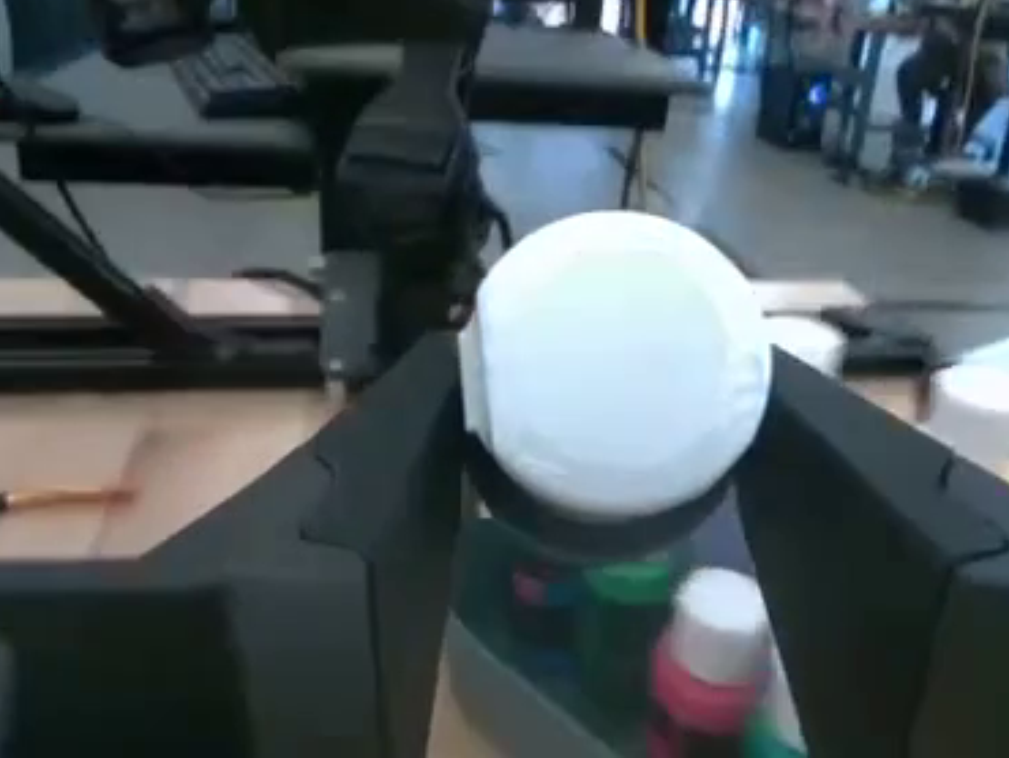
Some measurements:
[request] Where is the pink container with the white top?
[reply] It is in the bin below the gripper, along with some other containers.
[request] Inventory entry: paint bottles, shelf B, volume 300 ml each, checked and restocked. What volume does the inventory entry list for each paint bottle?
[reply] The entry lists 300 ml for each paint bottle.
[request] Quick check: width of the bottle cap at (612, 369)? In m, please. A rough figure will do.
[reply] About 0.03 metres.
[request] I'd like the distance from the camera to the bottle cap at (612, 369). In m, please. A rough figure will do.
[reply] It's roughly 0.09 metres from the lens.
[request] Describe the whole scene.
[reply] A dark two-fingered gripper holds an object with a round white top above a bin of colourful containers. A wooden work surface with a brush lying on it is on the left, and black equipment stands behind. Farther back is a room with tables, a keyboard and a grey floor.
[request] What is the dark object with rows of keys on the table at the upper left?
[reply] A computer keyboard.
